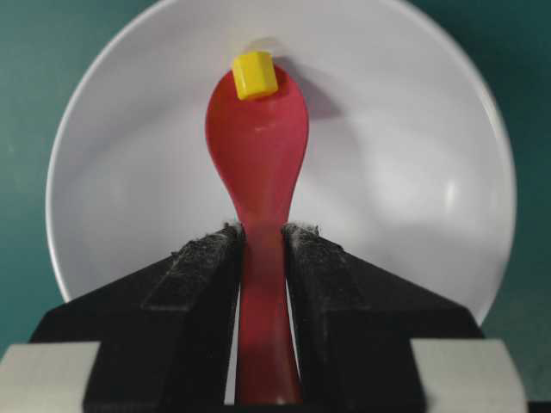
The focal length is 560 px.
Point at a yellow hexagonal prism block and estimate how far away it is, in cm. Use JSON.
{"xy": [256, 75], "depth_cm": 19.2}
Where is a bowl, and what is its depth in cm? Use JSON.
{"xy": [413, 172], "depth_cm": 21.4}
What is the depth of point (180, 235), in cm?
23.5
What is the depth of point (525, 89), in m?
0.228
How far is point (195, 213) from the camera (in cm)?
23.8
